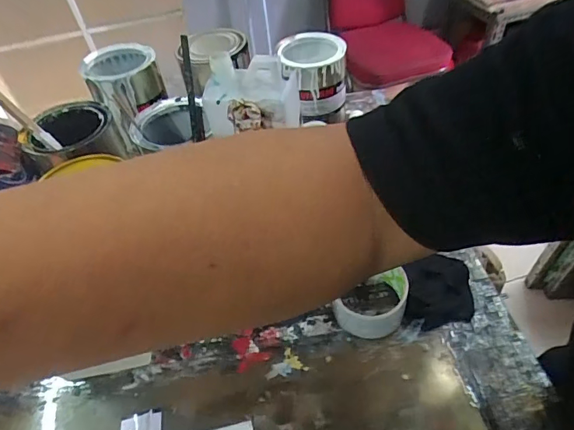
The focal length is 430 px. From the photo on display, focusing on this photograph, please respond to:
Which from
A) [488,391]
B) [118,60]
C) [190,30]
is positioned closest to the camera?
[488,391]

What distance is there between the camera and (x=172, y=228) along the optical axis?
13.9cm

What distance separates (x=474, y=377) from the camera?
1.407 ft

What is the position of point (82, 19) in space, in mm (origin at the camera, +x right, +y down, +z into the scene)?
(-864, -828, 1834)

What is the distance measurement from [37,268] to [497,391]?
0.442 meters

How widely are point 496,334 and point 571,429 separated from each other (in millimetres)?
104

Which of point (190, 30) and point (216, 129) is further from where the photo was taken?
point (190, 30)

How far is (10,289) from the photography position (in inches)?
4.11

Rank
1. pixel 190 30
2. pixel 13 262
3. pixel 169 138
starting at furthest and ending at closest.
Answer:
pixel 190 30 > pixel 169 138 > pixel 13 262

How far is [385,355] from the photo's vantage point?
17.84 inches

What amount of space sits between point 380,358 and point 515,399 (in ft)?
0.437

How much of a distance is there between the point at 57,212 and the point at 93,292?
0.025m

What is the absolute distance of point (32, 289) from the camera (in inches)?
4.24

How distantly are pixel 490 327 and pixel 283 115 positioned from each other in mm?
322

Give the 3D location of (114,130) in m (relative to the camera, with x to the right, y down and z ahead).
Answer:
(-0.221, -0.108, 0.553)

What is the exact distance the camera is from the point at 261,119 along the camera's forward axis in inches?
17.09

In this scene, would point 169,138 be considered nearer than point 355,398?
No

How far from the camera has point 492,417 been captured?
402 mm

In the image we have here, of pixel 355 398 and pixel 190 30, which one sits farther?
pixel 190 30

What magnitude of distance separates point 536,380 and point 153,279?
0.436 metres

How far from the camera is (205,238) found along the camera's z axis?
0.145 metres

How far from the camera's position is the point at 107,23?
179.3cm

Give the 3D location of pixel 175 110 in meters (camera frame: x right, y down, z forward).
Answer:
(-0.144, -0.136, 0.558)
